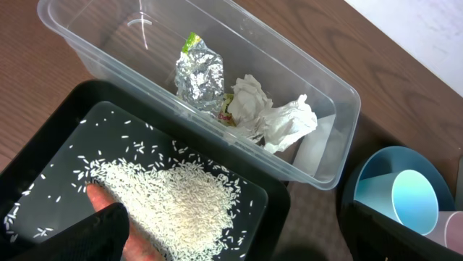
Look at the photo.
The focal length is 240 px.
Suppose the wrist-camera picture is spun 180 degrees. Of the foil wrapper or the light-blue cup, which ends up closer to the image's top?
The light-blue cup.
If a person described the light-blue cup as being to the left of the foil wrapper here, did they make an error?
Yes.
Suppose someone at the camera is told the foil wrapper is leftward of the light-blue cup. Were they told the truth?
Yes.
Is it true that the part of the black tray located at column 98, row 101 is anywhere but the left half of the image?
No.
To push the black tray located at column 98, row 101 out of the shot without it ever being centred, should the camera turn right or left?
Right.
